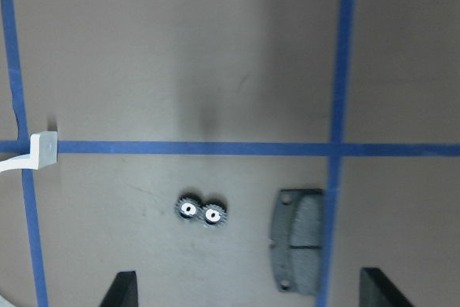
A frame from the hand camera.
Q: Measured only along the gripper's pointing direction, how far away from the fingertips is the gear at <213, 212>? Tell me briefly.
A: Approximately 12.7 cm.
Q: Looking down from my wrist, is the gear at <213, 212> off to my left?
A: yes
